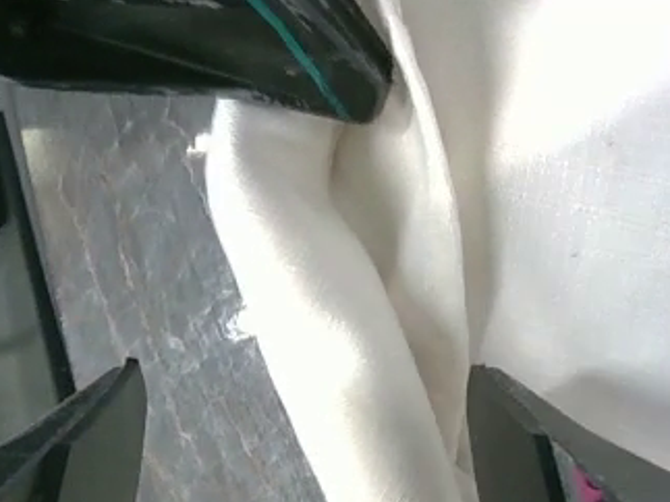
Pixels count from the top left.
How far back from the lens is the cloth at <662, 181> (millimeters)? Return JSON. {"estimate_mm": 144}
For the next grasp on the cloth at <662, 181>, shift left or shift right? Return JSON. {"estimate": "right"}
